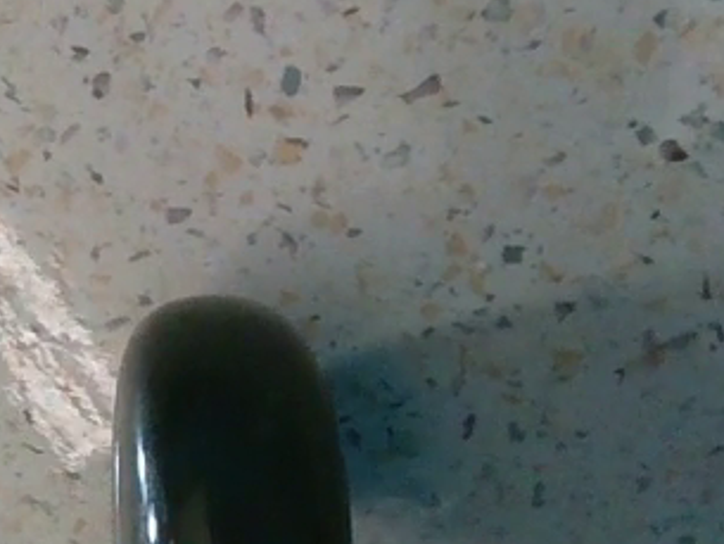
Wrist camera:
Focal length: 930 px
Please tell me the depth of the round glossy black pebble-shaped case at [231, 514] as seen from the camera. -> 7.7 centimetres
Work out how far the surface at [347, 414] is from the camera's viewpoint. -> 12.0 centimetres
In this picture, how far from the camera is the surface at [362, 466]? -> 12.2 centimetres
Estimate the distance between the camera and the surface at [103, 371]. -> 12.4 centimetres
The surface at [172, 243] — depth? -> 11.8 centimetres
From this vantage point, how far off is the surface at [542, 264]? -> 11.2 centimetres
Depth estimate for the surface at [385, 407], please. -> 11.9 centimetres
distance the round glossy black pebble-shaped case at [231, 514] and the surface at [542, 264] -> 5.2 centimetres
